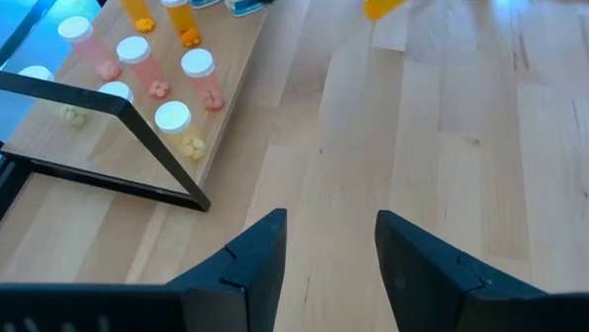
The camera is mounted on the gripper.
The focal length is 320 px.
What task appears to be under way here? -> Possibly handling or arranging small containers
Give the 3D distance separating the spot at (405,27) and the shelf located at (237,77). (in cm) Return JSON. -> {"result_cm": 26.4}
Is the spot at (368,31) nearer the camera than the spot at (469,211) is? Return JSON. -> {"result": false}
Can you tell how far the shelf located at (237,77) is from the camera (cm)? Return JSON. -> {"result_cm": 35.4}
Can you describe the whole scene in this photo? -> Two dark gripper fingers reach over a light wooden surface. At the upper left, small clear containers with white lids and pink, orange or yellow contents stand on a wooden board beside a black frame. Part of a bright yellow-orange object shows at the top edge.
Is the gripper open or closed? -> Open
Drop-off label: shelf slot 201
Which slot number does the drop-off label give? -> The label gives slot number 201.
